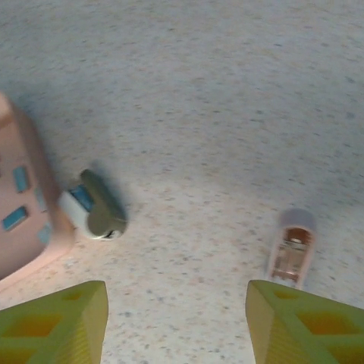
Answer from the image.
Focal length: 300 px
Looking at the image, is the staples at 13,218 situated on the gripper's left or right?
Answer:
Left.
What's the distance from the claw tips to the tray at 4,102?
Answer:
30.0 centimeters.
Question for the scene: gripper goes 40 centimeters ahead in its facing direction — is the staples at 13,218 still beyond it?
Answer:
No.
